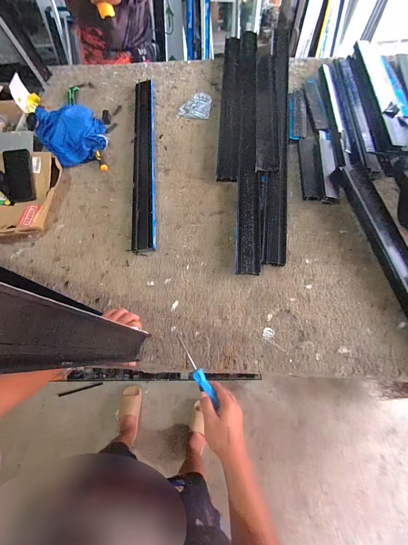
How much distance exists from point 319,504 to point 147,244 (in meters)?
1.454

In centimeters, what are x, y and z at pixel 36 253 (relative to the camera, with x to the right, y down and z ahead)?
(-50.0, -5.7, 68.7)

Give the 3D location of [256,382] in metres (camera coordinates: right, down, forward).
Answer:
(0.281, 0.586, 1.231)

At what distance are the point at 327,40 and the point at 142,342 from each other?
2.655 m

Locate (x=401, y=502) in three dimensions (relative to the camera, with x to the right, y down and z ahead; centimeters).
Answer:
(93.9, 109.1, 109.6)

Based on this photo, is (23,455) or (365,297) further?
(23,455)

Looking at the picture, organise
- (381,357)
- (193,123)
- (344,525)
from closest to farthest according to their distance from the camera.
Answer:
(381,357), (193,123), (344,525)

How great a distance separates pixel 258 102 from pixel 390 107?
1.365 ft

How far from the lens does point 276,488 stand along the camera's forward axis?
3.631ft

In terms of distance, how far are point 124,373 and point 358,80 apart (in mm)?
1560

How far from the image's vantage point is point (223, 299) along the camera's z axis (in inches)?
24.21

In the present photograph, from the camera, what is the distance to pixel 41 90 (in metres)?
0.934

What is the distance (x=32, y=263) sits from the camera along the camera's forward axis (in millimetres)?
674

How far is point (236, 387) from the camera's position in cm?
124.2

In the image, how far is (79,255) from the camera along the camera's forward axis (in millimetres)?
675

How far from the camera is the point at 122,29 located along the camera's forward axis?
944 mm

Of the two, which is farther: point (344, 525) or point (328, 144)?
point (344, 525)

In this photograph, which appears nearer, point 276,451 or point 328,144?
point 328,144

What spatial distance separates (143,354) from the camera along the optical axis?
572 mm

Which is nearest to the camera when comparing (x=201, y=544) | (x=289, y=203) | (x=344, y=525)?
(x=201, y=544)

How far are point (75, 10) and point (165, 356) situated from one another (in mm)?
1391

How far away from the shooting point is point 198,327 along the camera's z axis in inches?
23.34

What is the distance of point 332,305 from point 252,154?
1.722 ft
